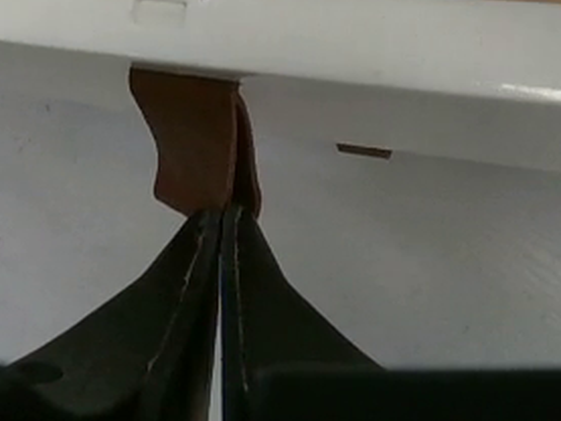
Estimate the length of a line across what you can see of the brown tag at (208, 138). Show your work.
True span ≈ 1.7 cm
Edges: (157, 146), (249, 132)
Span in the image = √((249 - 157)² + (146 - 132)²) = 93 px
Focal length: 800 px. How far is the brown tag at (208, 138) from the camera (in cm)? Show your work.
Depth = focal length × true span / span in the image = 800 × 1.7 / 93 = 14.6 cm
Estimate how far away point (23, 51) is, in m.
0.136
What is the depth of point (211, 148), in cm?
14.0
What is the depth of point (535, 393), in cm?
3.3
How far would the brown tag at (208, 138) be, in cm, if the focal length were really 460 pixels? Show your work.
Depth = focal length × true span / span in the image = 460 × 1.7 / 93 = 8.4 cm
